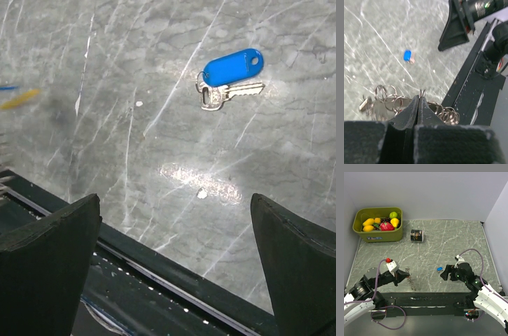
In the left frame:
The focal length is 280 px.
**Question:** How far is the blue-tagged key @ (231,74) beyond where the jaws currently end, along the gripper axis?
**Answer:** That'd be 11.3 centimetres.

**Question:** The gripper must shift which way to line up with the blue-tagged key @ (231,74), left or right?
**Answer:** Right, I think.

